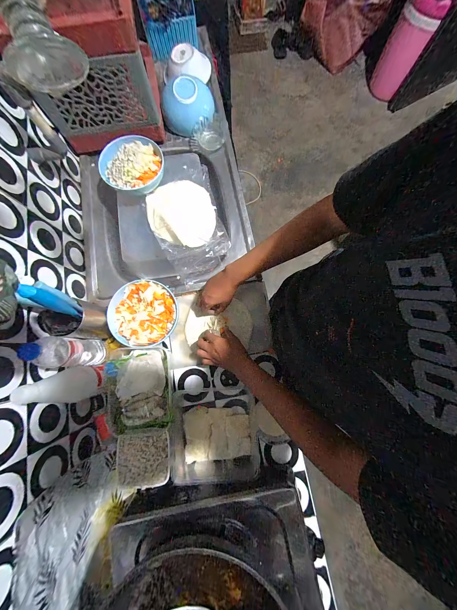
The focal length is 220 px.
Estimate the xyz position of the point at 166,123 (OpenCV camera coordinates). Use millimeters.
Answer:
(-205, -600, 713)

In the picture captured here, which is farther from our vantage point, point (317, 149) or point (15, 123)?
point (317, 149)

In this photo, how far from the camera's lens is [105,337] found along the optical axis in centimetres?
58.9

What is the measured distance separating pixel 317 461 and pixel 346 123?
2.42 m

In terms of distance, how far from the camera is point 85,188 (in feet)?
2.29

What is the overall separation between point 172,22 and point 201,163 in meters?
0.49

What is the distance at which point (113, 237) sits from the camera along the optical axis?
0.69 meters

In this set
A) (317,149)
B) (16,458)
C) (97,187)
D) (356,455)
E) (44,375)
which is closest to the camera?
(356,455)

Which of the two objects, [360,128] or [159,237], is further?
[360,128]

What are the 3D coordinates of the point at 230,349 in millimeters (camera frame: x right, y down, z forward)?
(4, 104, 509)

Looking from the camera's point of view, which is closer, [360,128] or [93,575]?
[93,575]

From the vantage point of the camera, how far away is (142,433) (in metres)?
0.50

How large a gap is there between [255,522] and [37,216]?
83.5 cm

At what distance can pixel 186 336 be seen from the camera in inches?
23.69

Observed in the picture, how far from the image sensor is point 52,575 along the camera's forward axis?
1.254ft

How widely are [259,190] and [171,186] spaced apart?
4.039 ft

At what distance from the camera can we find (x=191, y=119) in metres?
0.70

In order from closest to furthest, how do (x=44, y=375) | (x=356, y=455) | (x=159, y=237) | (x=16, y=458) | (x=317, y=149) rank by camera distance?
(x=356, y=455)
(x=16, y=458)
(x=44, y=375)
(x=159, y=237)
(x=317, y=149)

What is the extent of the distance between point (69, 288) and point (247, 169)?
1.61 m

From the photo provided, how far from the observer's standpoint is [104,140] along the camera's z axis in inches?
26.48

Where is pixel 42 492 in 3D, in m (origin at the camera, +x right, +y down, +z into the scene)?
(-0.340, 0.343, 0.394)

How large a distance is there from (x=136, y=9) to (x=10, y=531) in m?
1.28

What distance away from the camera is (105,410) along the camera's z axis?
1.855ft
